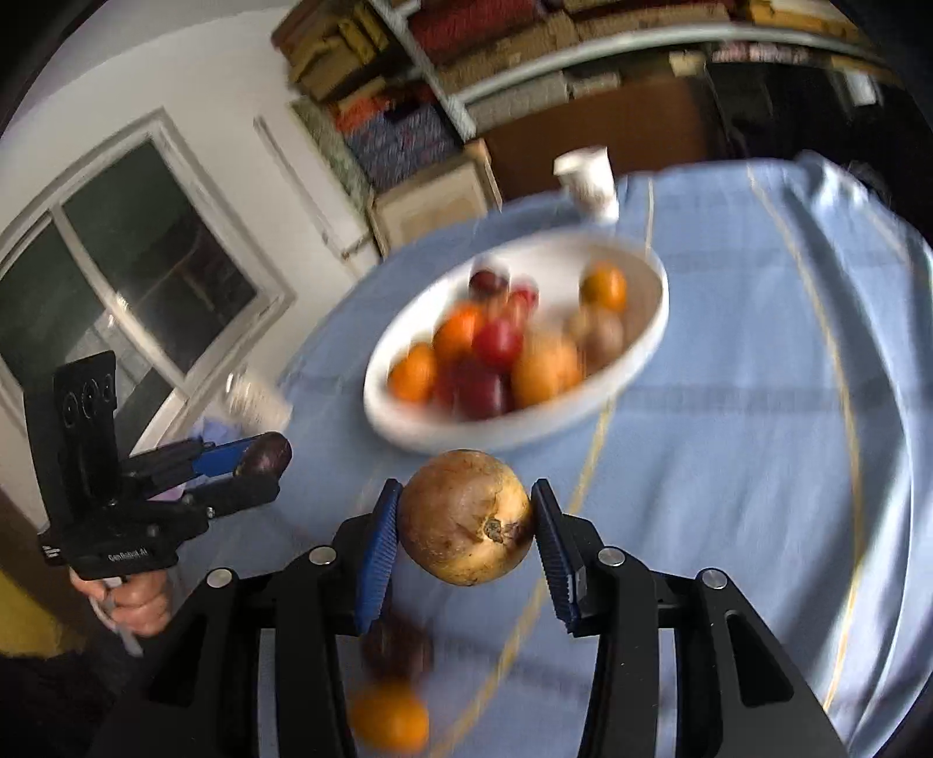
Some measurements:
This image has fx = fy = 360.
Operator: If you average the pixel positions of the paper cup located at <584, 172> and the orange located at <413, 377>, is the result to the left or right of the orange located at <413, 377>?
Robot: right
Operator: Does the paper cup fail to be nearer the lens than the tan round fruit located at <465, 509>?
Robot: yes
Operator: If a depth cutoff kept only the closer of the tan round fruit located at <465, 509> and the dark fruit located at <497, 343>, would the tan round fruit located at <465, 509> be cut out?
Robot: no
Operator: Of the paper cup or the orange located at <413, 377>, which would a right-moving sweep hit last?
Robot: the paper cup
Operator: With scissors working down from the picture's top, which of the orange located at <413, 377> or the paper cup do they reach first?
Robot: the paper cup
